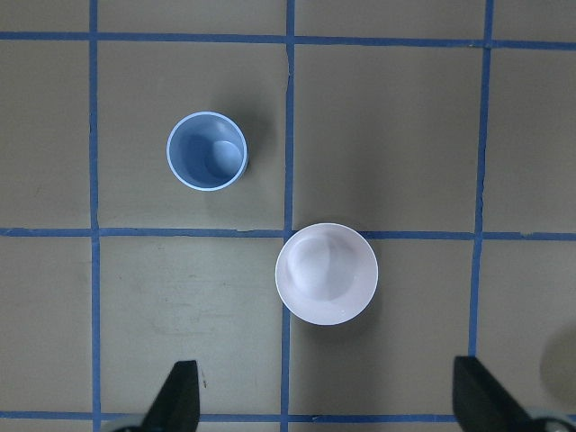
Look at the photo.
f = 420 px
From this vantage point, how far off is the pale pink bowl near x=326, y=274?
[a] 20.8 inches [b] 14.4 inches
[a] 20.8 inches
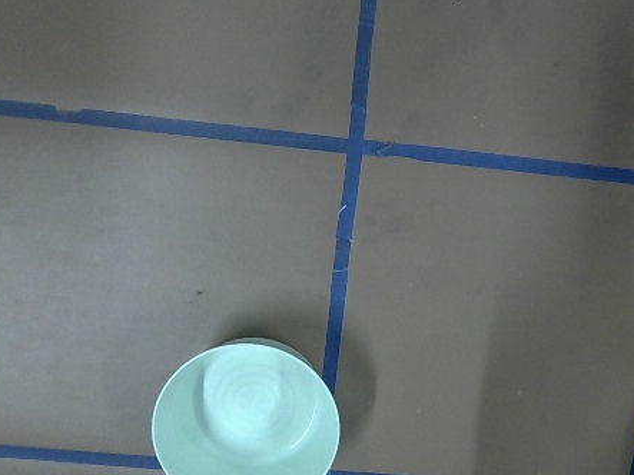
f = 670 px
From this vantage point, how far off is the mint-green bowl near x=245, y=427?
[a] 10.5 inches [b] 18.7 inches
[b] 18.7 inches
